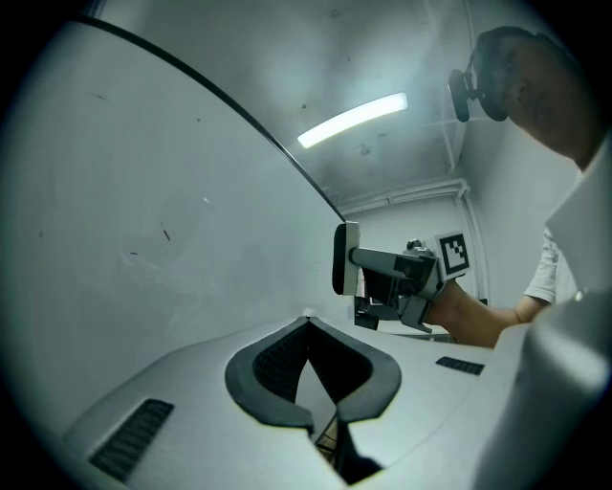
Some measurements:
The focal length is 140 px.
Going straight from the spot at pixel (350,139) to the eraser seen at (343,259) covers 2.23 m.
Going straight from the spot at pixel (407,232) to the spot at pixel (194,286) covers 2.94 m.
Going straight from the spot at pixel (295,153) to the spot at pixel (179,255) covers 2.72 m.
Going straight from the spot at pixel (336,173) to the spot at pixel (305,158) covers 0.59 m.
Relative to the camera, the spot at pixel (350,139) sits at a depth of 1.74 m.
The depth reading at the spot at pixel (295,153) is 2.31 m.
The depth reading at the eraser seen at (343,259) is 0.22 m.
